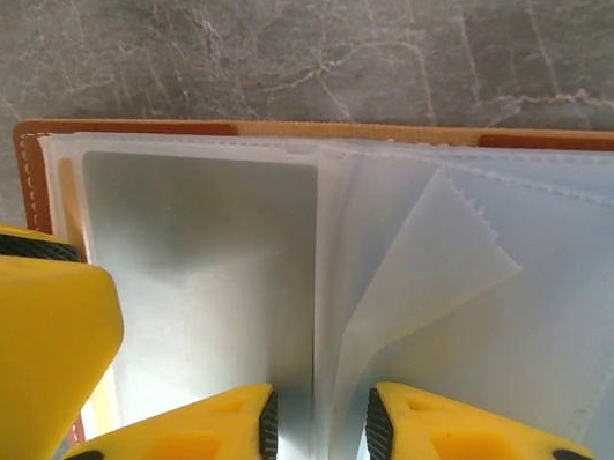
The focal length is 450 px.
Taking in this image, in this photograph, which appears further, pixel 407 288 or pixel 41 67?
pixel 41 67

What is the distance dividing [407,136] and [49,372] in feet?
0.21

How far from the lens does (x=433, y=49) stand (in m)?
0.07

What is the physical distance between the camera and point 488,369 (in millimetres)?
77

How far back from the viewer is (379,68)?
2.90 inches

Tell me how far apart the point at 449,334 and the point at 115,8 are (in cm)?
8.8

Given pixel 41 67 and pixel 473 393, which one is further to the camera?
pixel 41 67

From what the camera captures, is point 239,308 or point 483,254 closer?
point 483,254

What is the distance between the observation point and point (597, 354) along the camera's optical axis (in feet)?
0.23

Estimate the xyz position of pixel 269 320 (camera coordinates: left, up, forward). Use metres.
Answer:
(0.007, -0.018, 0.090)

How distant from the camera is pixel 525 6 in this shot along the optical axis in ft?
0.21

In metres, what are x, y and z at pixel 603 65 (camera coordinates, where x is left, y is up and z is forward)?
(-0.042, 0.023, 0.062)

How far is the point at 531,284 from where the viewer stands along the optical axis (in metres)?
0.07

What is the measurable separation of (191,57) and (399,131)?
42 mm

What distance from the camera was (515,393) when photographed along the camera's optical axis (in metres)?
0.08

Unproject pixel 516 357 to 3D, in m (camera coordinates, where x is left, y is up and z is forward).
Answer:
(-0.035, -0.022, 0.074)

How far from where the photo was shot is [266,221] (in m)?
0.08

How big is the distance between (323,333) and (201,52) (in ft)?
0.19

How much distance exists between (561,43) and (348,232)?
4.3 centimetres

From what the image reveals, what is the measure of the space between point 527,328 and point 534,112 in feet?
0.11

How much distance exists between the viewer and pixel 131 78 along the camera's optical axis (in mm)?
93
